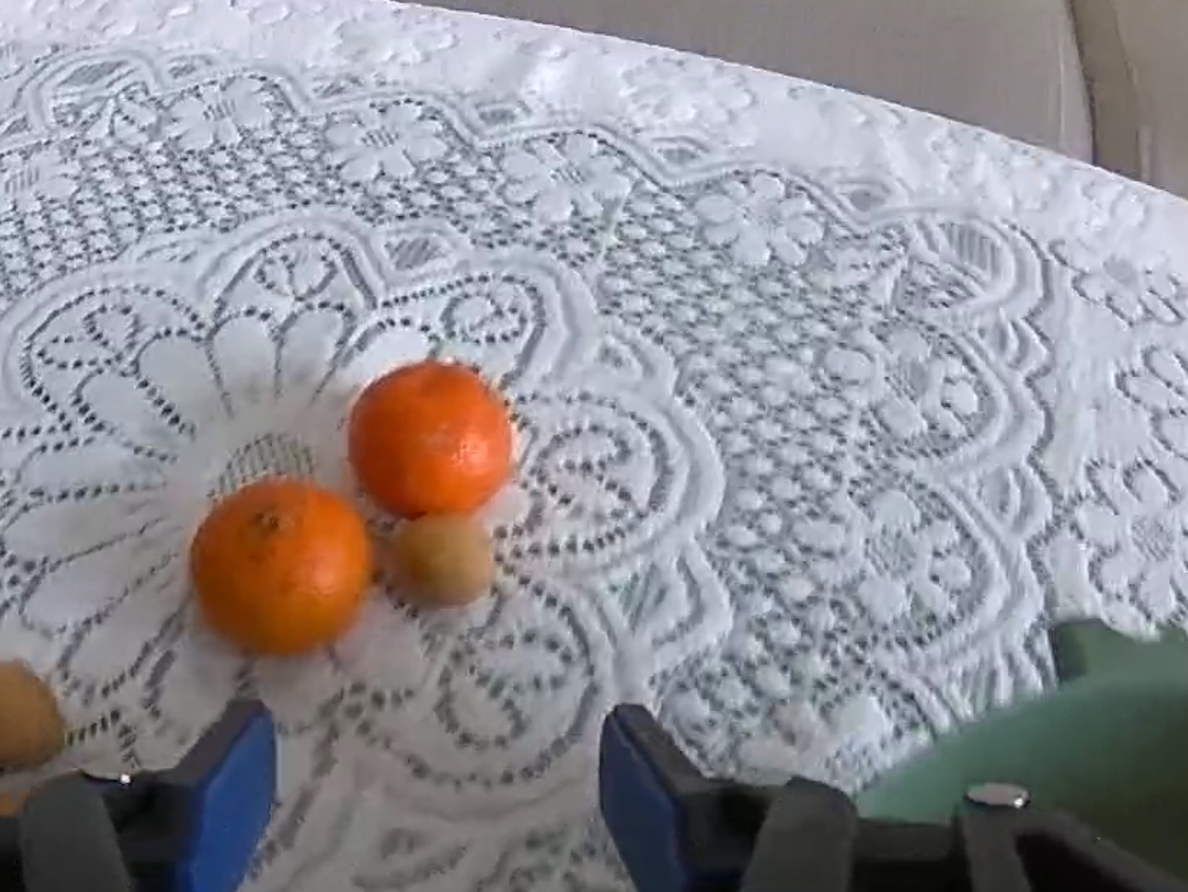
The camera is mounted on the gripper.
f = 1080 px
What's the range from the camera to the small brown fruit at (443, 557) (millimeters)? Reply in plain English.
From the viewpoint of this photo, the small brown fruit at (443, 557) is 270 millimeters away.
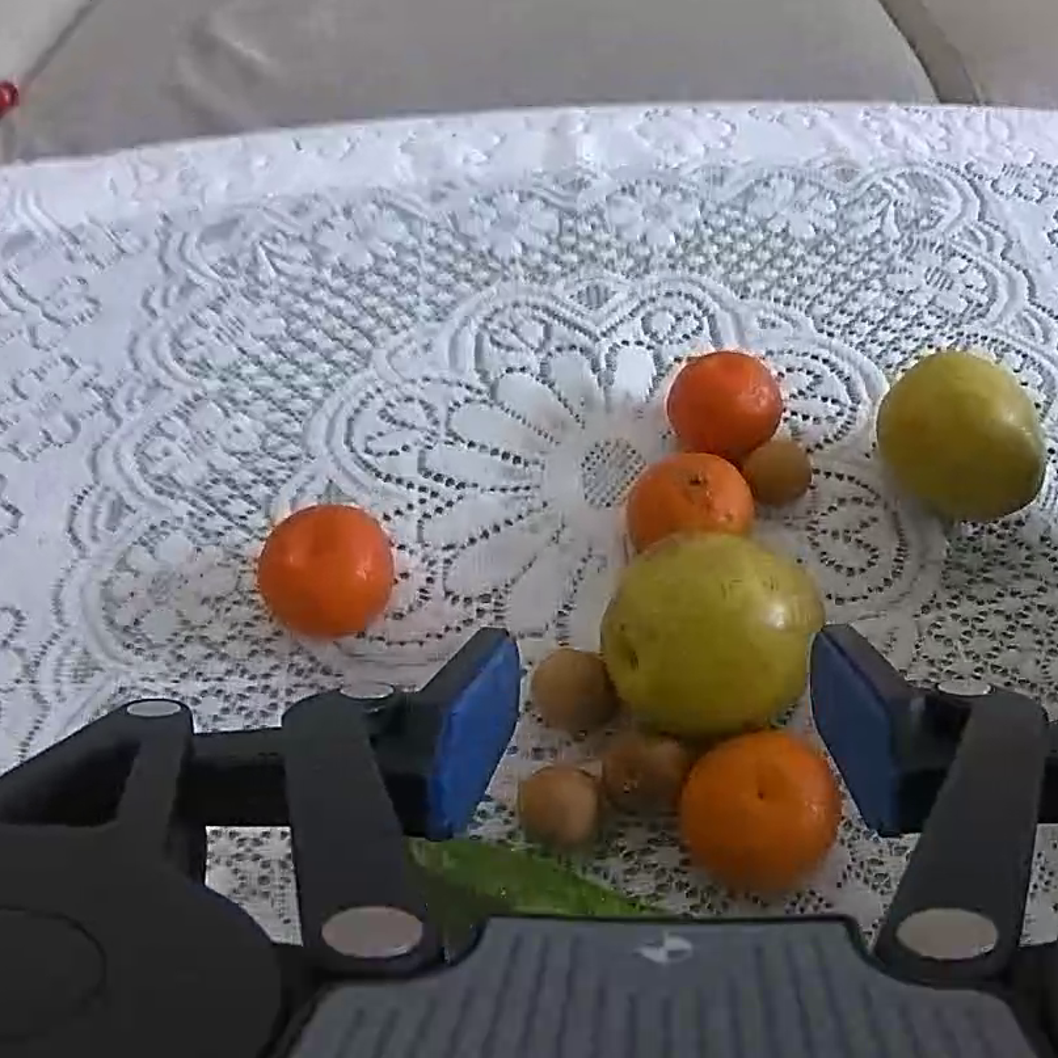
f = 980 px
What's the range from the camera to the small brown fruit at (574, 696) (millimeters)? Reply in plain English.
From the viewpoint of this photo, the small brown fruit at (574, 696) is 297 millimeters away.
